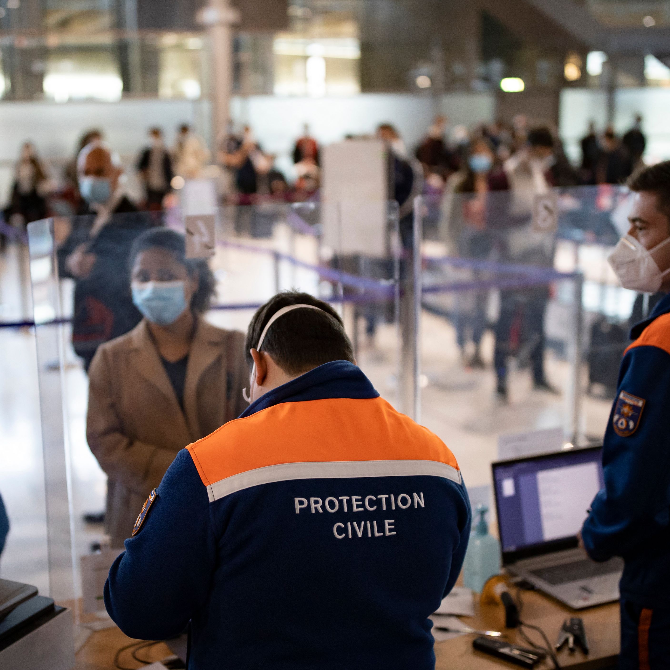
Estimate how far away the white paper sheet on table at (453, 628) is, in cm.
229.9
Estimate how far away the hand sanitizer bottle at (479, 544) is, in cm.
248.2
